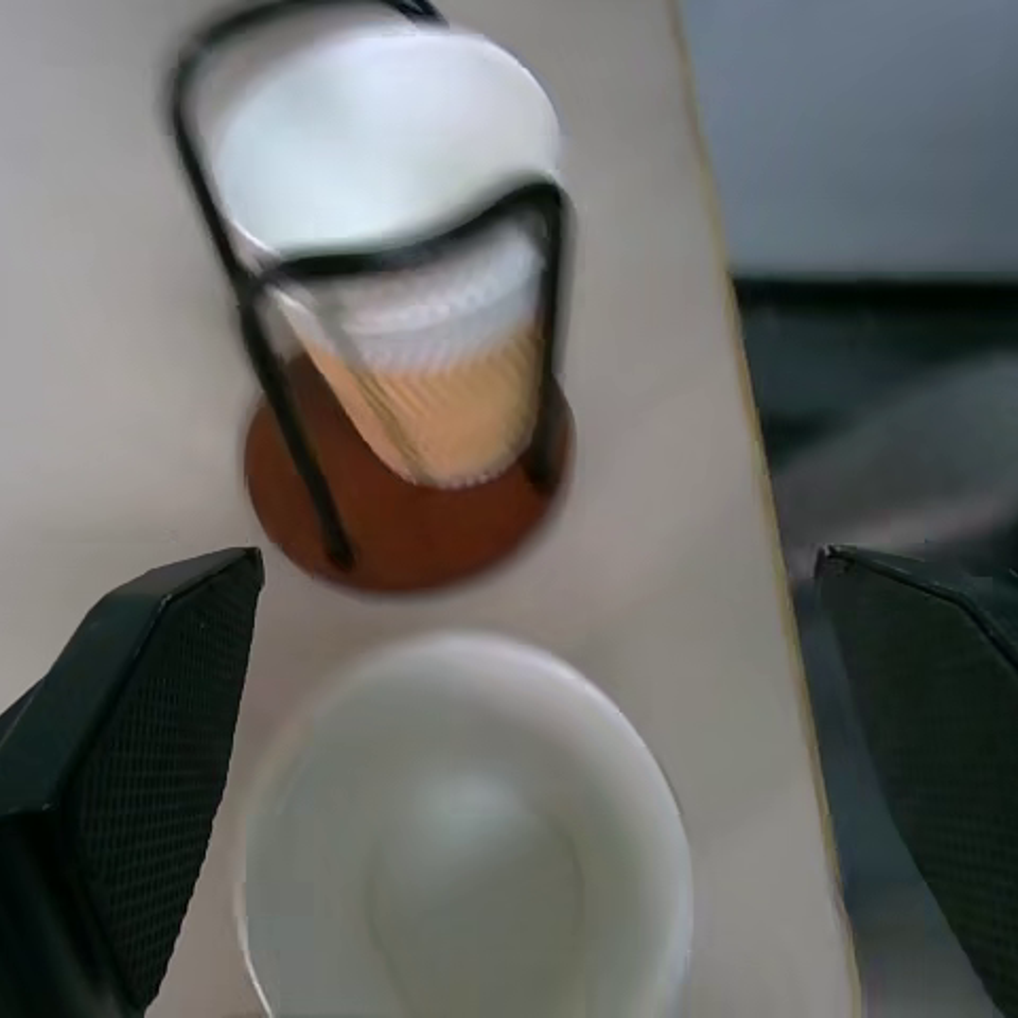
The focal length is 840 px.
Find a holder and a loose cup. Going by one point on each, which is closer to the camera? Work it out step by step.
Holder: at (384, 257), depth ≈ 15.4 cm
Loose cup: at (463, 838), depth ≈ 20.7 cm
Compare the depths: 15.4 < 20.7
Closer to the camera: holder
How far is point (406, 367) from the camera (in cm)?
19.1
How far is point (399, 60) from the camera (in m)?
0.191
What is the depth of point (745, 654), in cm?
23.8
